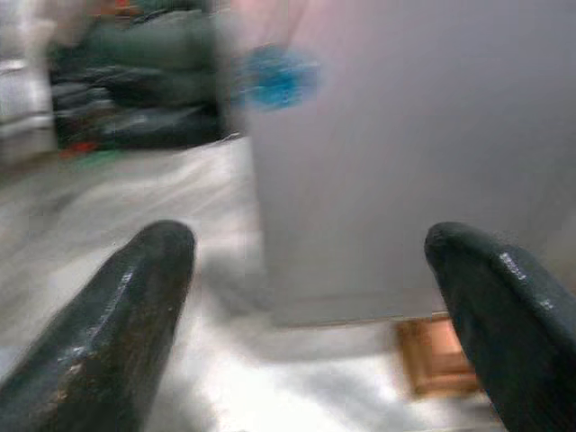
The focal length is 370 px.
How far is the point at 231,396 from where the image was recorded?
80.9 cm

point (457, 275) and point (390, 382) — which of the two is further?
point (390, 382)

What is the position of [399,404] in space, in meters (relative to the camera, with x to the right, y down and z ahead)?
(0.245, 0.426, 0.792)

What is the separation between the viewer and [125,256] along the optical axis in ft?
0.241

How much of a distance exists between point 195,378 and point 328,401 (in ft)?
1.011

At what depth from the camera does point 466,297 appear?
0.084 m

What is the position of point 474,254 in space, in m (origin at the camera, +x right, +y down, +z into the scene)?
(0.040, 0.009, 0.077)

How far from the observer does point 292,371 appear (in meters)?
0.842

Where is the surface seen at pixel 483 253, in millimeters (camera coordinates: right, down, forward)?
(41, 9, 76)

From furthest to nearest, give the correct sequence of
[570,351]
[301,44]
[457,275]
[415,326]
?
[415,326] → [301,44] → [457,275] → [570,351]

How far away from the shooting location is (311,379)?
0.828 m

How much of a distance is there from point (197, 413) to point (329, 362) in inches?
12.46

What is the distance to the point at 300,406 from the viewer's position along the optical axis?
78.9cm

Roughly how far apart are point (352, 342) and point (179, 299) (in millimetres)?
874

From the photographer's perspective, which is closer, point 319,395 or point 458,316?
point 458,316

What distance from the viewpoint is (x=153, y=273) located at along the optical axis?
7.3cm

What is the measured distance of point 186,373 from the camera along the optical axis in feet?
2.779

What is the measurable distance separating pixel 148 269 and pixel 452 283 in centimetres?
7.1

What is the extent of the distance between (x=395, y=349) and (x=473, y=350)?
0.842 m

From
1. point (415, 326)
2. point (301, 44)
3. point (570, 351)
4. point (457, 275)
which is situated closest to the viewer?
point (570, 351)

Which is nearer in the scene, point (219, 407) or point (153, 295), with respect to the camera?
point (153, 295)

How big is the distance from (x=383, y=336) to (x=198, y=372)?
451 millimetres

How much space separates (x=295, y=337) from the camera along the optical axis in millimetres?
903
